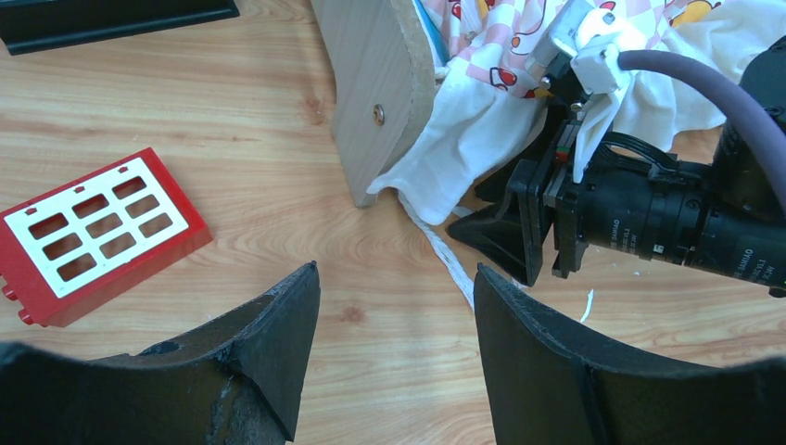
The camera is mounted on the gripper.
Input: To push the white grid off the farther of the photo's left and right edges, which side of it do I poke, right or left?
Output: Left
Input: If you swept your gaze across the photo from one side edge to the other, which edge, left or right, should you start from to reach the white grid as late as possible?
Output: Right
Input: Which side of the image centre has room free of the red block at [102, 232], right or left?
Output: Right
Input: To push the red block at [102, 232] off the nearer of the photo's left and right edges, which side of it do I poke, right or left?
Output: Right
